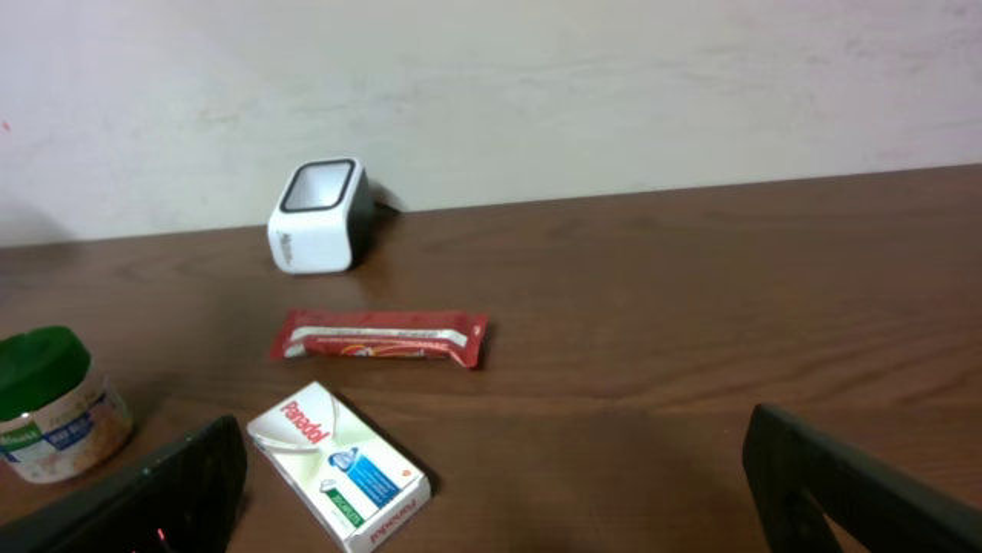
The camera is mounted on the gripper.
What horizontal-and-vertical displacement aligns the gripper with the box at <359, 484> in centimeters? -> left 6.8 centimetres / down 14.0 centimetres
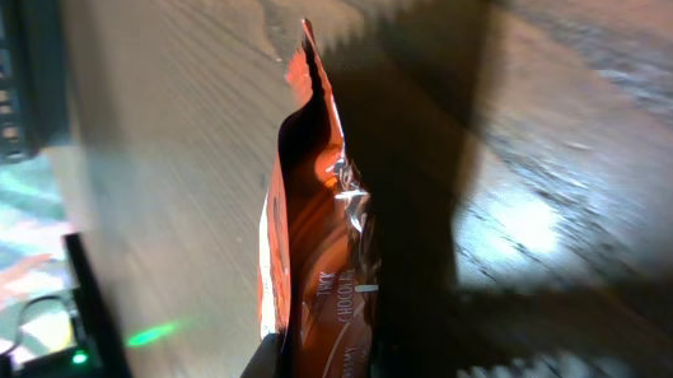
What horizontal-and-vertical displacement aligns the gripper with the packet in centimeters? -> right 0.0 centimetres / up 3.1 centimetres
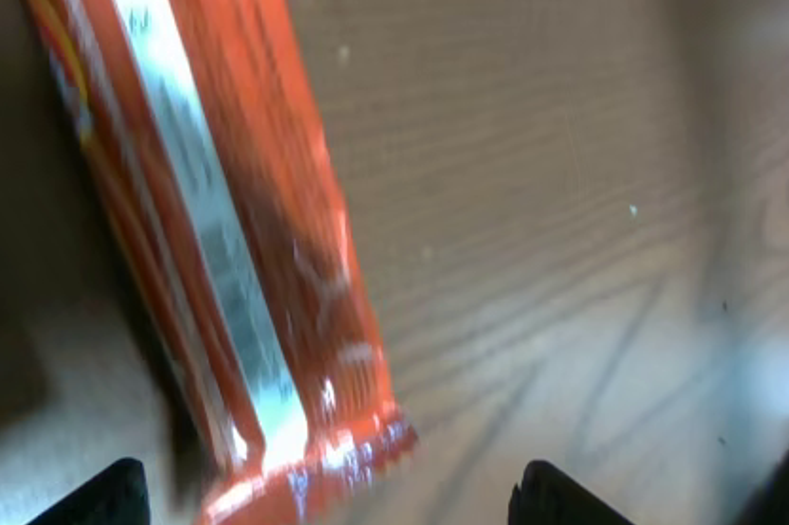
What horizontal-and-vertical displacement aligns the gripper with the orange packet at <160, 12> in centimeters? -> left 2.6 centimetres / up 6.7 centimetres
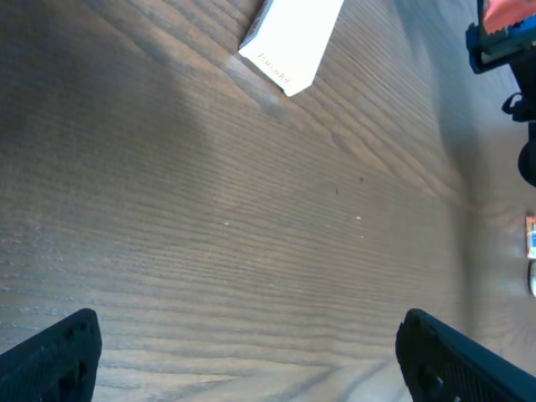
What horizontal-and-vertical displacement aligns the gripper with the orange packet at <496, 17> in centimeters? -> right 20.0 centimetres / up 7.8 centimetres
